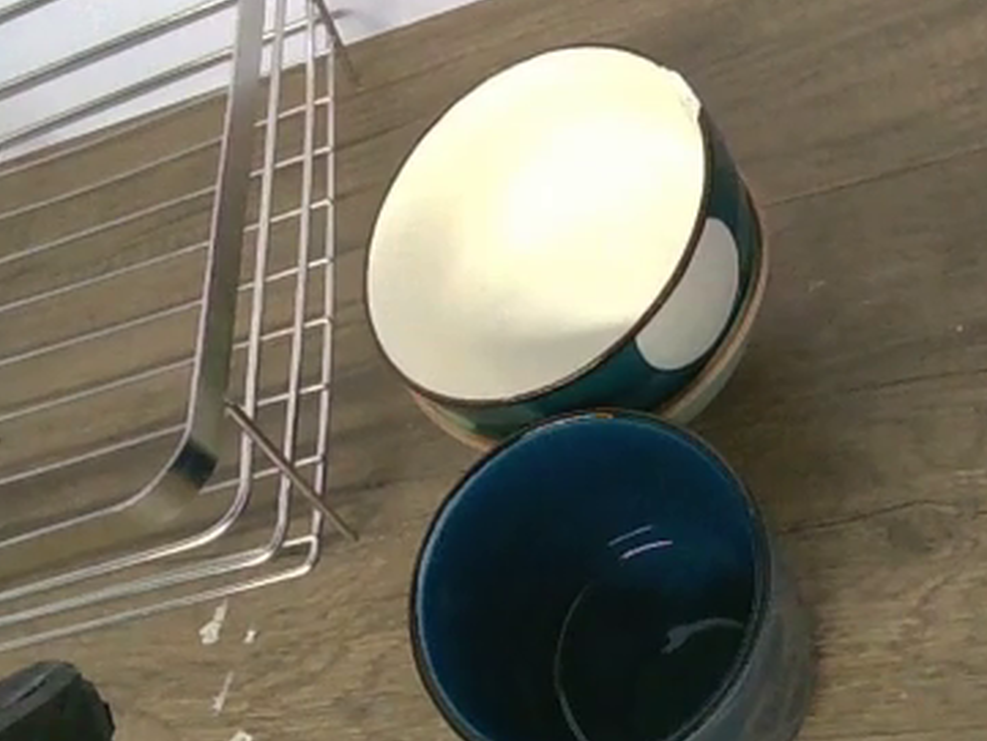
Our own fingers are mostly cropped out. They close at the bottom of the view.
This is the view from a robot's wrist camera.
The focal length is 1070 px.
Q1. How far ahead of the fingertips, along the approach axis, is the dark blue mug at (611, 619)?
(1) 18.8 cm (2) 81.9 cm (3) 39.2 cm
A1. (1) 18.8 cm

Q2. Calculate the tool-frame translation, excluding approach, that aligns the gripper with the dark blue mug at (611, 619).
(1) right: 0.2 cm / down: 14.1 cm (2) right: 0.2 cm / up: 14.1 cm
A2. (1) right: 0.2 cm / down: 14.1 cm

